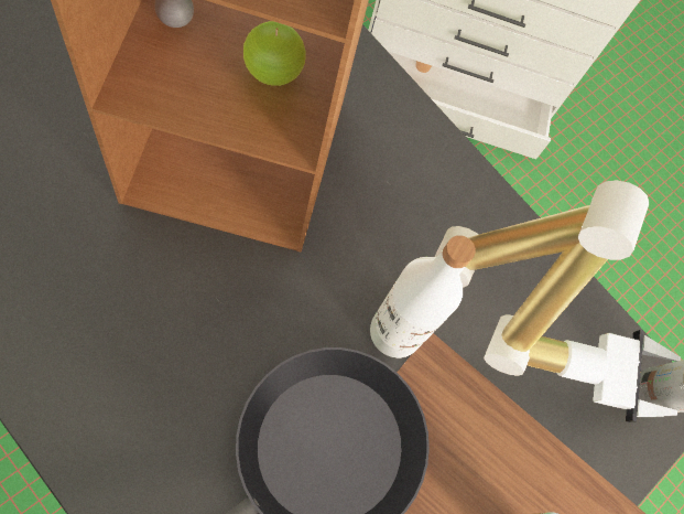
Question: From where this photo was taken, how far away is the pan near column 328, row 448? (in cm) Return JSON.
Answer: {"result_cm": 88.8}

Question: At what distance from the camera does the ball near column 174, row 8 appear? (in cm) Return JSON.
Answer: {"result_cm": 78.8}

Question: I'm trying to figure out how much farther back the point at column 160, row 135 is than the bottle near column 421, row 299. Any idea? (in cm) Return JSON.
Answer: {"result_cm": 25.8}

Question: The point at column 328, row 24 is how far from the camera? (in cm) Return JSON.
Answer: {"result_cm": 57.5}

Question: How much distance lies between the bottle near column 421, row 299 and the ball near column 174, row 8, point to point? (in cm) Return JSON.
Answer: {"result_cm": 42.6}

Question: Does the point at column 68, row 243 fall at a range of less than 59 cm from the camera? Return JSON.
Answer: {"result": false}

